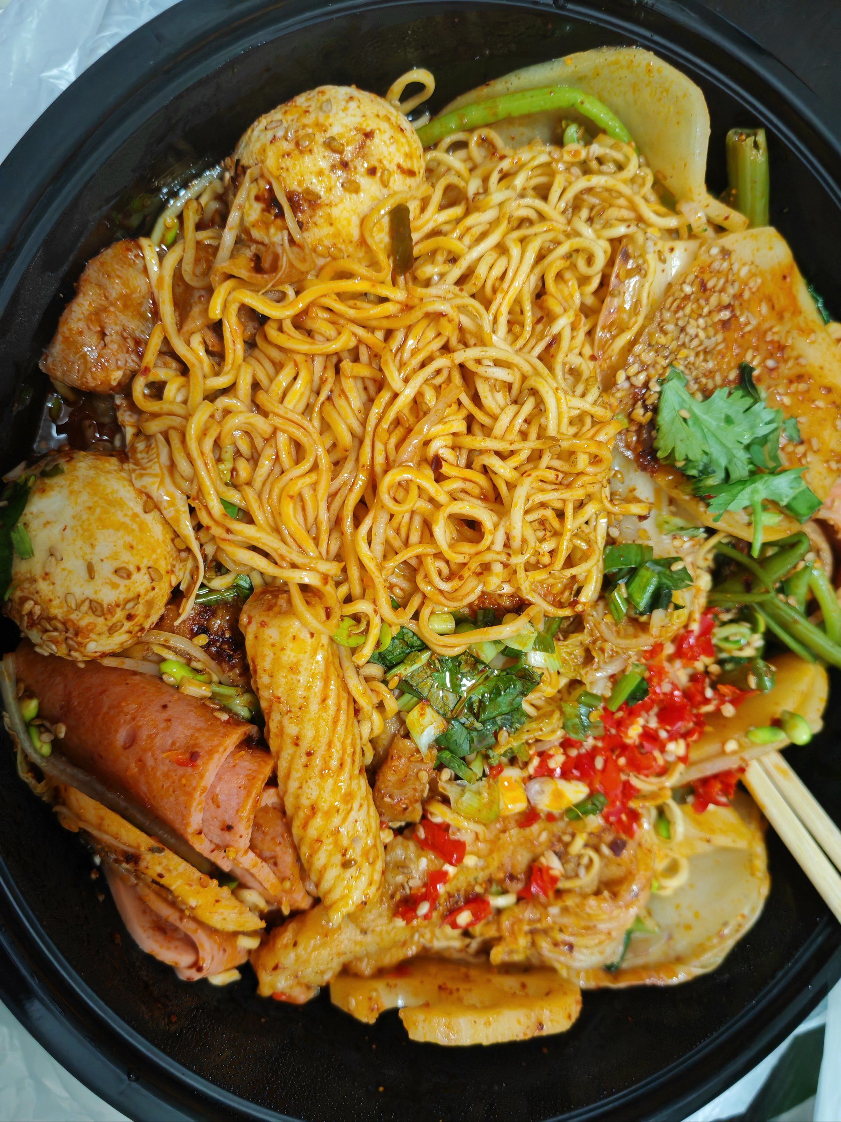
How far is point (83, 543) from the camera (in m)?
0.15
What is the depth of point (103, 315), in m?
0.17
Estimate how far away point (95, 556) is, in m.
0.15
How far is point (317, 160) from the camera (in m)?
0.15
